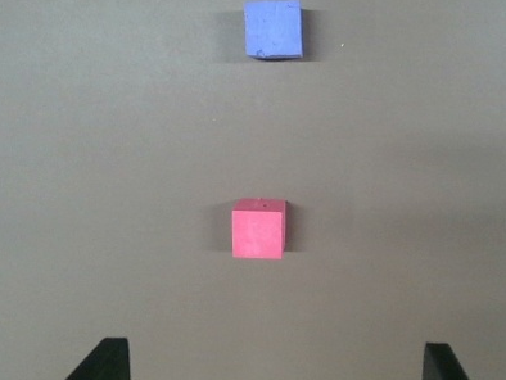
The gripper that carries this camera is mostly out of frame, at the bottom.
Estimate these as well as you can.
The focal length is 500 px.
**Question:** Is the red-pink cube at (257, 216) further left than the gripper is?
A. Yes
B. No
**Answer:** A

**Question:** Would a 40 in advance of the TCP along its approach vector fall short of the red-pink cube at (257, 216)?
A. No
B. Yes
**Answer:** A

